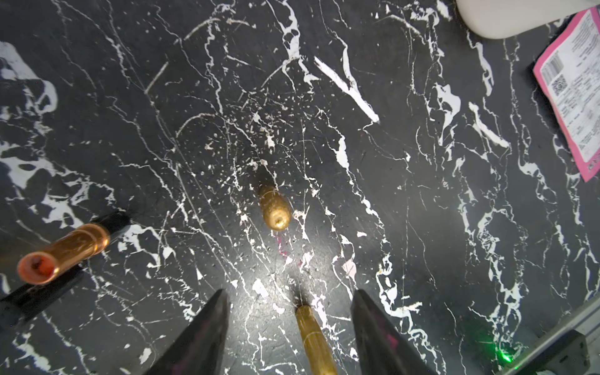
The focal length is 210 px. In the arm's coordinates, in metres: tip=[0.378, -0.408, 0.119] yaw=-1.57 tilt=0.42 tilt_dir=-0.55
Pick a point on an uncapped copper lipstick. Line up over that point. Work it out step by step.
Uncapped copper lipstick: pixel (61, 253)
Spot straight below the gripper: (268, 229)
Error right in the image ≈ -0.116 m
Error up in the image ≈ 0.014 m, ignoring height (the point only appears below the landing spot because of the viewpoint)
Image right, in the arm's axes = (cos(yaw), sin(yaw)) = (cos(-1.57), sin(-1.57)) = (0.001, -1.000)
Image up, in the arm's axes = (-sin(yaw), cos(yaw)) = (1.000, 0.001)
Move = error right × image right + error up × image up = -0.116 × (0.001, -1.000) + 0.014 × (1.000, 0.001) = (0.014, 0.116) m
Goal = tip + move = (0.378, -0.408) + (0.014, 0.116) = (0.392, -0.292) m
Length of the move = √(0.014² + 0.116²) = 0.117 m
Lined up to begin with (within 0.02 m)? 0.117 ≥ 0.02, so no
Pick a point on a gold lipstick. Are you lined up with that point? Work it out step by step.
Gold lipstick: pixel (314, 338)
Spot straight below the gripper: (268, 229)
Error right in the image ≈ 0.033 m
Error up in the image ≈ -0.078 m
Image right, in the arm's axes = (cos(yaw), sin(yaw)) = (cos(-1.57), sin(-1.57)) = (0.001, -1.000)
Image up, in the arm's axes = (-sin(yaw), cos(yaw)) = (1.000, 0.001)
Move = error right × image right + error up × image up = 0.033 × (0.001, -1.000) + (-0.078) × (1.000, 0.001) = (-0.078, -0.033) m
Goal = tip + move = (0.378, -0.408) + (-0.078, -0.033) = (0.300, -0.441) m
Length of the move = √((-0.078)² + (-0.033)²) = 0.085 m
Lined up (within 0.02 m)? 0.085 ≥ 0.02, so no
